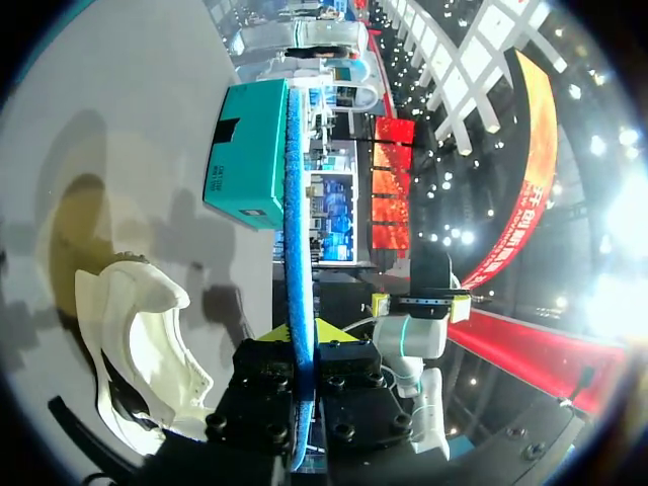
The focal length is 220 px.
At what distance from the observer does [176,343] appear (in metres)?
0.161

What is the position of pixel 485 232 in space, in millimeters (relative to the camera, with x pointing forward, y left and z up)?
(3745, -3810, 226)

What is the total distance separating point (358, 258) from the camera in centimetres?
603.0

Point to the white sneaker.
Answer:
(143,345)

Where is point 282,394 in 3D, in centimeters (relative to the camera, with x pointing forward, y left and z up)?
(6.1, 1.2, -5.3)

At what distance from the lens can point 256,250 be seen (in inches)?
28.69

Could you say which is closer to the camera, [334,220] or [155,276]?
[155,276]

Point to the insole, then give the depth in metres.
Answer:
(295, 254), 0.075 metres

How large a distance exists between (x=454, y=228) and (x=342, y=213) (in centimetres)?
318.2

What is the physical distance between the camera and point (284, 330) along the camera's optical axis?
4.09 inches

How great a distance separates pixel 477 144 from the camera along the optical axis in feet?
12.350

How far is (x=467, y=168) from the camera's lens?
4242mm

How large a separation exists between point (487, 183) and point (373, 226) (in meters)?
3.426

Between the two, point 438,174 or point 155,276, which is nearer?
point 155,276

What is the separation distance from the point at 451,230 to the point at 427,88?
15.653 ft

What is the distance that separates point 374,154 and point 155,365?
6653 millimetres

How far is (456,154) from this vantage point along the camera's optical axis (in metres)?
4.594

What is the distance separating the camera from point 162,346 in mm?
160

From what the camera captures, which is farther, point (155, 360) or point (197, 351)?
point (197, 351)
